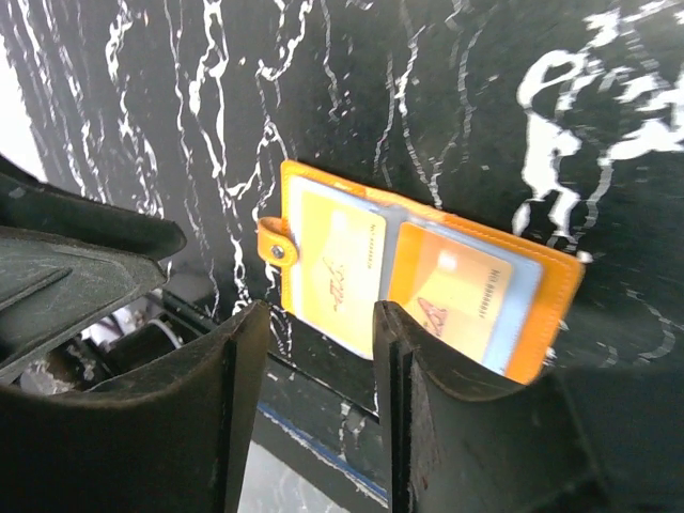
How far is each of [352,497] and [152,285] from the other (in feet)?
0.819

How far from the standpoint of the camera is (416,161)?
0.618 ft

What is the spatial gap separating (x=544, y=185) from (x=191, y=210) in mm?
258

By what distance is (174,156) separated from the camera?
0.314 metres

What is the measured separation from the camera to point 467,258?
0.593ft

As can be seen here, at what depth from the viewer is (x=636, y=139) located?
0.135m

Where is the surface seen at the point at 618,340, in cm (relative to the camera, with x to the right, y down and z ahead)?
(10.7, 3.1, 16.1)

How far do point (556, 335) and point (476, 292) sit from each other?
0.121 feet

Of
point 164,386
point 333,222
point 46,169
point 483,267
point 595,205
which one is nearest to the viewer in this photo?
point 164,386

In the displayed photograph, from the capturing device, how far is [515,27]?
145 mm

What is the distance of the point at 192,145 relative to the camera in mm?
294

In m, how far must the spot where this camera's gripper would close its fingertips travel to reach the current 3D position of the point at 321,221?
0.085

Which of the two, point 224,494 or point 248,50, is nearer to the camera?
point 224,494

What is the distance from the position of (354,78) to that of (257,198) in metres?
0.107

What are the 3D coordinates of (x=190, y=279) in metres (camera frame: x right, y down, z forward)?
(-0.135, 0.017, 0.372)

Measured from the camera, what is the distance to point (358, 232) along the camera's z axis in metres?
0.213

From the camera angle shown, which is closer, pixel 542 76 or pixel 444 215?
pixel 542 76

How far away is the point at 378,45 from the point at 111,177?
324 millimetres

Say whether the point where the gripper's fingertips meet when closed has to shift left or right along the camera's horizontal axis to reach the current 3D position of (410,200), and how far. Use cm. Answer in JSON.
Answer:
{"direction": "right", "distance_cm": 4.0}

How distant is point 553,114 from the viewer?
5.80 inches

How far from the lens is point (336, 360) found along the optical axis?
0.918ft

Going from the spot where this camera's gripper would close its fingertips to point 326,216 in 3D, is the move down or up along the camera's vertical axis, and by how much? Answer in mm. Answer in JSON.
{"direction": "up", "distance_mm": 40}

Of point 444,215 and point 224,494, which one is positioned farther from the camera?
point 444,215

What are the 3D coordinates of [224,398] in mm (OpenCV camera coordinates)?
(-25, 29, 89)

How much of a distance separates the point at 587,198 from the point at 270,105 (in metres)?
0.165

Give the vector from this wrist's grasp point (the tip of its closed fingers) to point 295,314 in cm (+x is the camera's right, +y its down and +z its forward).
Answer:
(-2.2, 1.8, 12.1)

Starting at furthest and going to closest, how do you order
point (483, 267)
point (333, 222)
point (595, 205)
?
point (333, 222) → point (483, 267) → point (595, 205)
